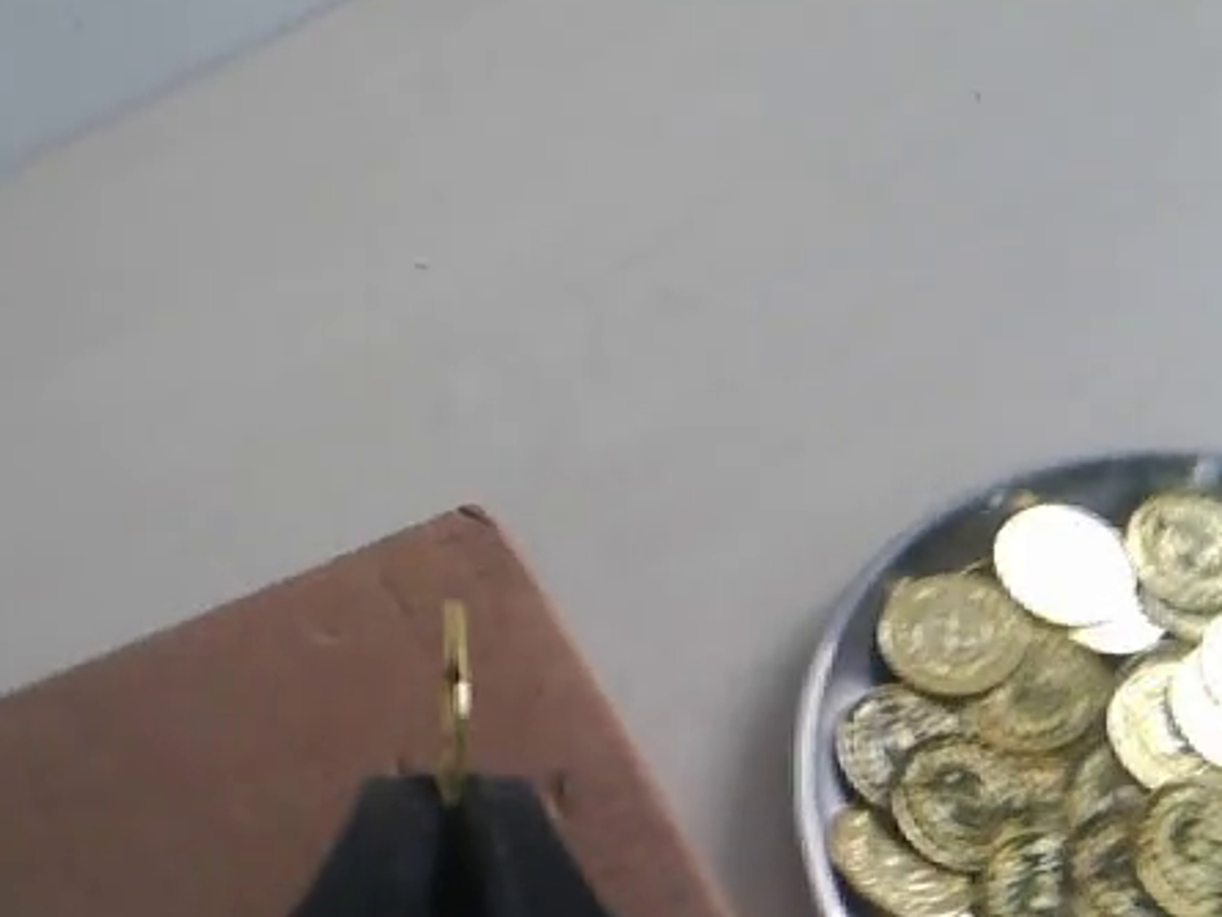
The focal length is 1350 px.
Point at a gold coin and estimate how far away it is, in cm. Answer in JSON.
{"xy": [951, 632], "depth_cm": 35.1}
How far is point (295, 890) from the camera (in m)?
0.23
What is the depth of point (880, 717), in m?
0.34
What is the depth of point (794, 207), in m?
0.47
